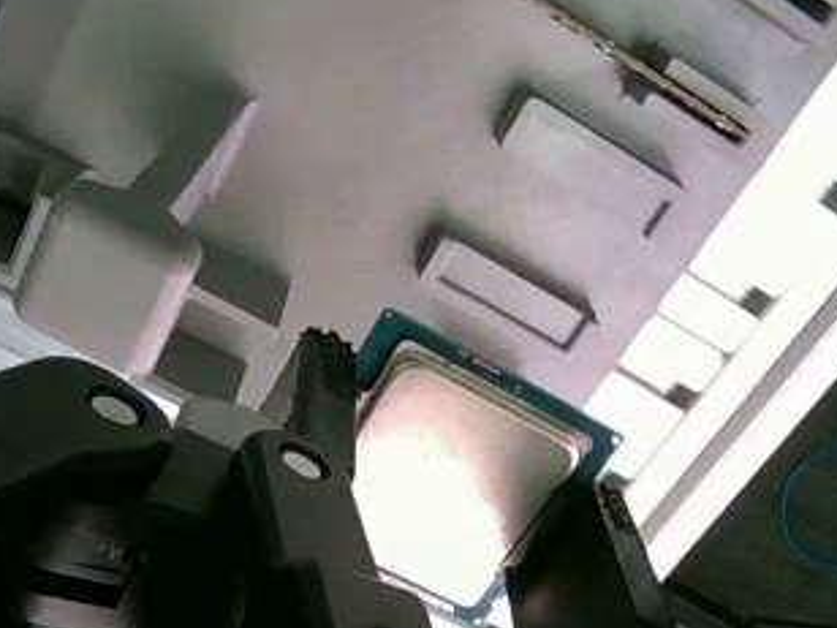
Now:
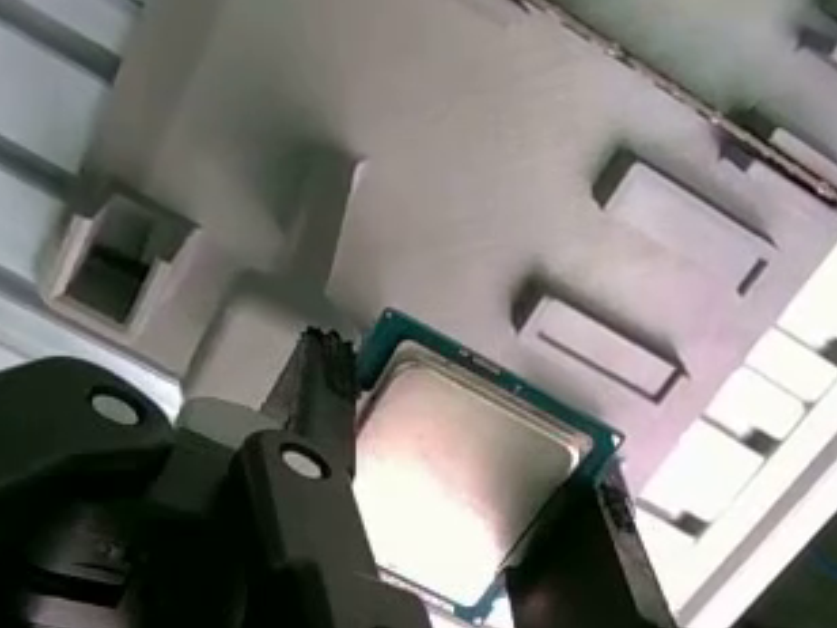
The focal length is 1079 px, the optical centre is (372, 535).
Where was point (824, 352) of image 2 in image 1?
[742, 301]
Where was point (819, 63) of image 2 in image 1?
out of view
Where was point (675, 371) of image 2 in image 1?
[584, 317]
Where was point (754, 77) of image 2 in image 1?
[653, 9]
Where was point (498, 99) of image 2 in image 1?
[391, 33]
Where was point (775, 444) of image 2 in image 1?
[695, 397]
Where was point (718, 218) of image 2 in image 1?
[621, 157]
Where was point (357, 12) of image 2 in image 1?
out of view
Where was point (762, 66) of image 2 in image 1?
out of view
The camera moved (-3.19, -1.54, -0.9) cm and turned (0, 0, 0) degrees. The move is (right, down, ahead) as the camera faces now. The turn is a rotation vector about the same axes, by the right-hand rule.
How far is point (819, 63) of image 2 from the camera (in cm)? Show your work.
In image 1: out of view, so can't triangulate
Estimated depth ≈ 30.9 cm
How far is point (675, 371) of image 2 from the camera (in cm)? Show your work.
In image 1: (584, 317)
Lens distortion: small
Without the rotation = (584, 317) rotated by (0, 0, 0) degrees = (584, 317)
Shift in x = 584 - 675 = -91 px
Pixels from centre = 584 - 372 = 212 px
Depth = (focal length × move right - pixels from centre × move ahead) / shift = (1079 × (-3.19) - 212 × (-0.9)) / (-91) = (-3442.01 - (-190.8)) / (-91) = -3251.21 / (-91) = 35.7 cm
